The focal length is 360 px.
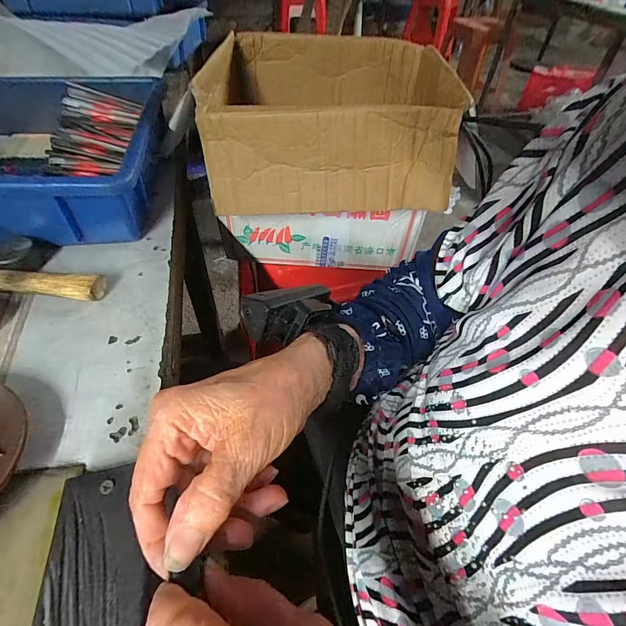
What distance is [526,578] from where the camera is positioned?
163 millimetres

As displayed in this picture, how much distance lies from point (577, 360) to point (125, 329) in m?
0.299

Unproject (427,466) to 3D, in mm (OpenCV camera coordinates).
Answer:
(73, 97, 228)

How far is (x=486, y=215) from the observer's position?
0.245 m

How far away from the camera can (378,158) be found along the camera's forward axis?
1.303 ft

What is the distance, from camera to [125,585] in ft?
0.572

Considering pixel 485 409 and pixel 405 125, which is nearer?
pixel 485 409

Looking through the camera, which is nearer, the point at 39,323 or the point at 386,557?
the point at 386,557

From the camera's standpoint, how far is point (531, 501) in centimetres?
16.9

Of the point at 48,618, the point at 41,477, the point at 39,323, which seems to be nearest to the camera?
the point at 48,618

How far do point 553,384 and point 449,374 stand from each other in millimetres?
63

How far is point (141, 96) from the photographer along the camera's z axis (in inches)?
18.87

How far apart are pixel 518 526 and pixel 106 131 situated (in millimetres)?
561

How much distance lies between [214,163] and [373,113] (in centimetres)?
18.1

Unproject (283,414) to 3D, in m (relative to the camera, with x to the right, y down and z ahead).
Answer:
(-0.015, 0.051, 0.181)

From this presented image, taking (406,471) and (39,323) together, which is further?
(39,323)

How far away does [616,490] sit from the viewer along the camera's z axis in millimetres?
146

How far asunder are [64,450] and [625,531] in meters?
0.292

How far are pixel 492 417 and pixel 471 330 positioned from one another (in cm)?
5.8

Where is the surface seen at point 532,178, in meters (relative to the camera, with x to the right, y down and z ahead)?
(0.136, -0.083, 0.222)

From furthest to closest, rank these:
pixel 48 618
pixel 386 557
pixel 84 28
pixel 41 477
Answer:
pixel 84 28, pixel 386 557, pixel 41 477, pixel 48 618

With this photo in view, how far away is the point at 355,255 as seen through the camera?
0.539m

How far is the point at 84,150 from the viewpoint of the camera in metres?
0.419
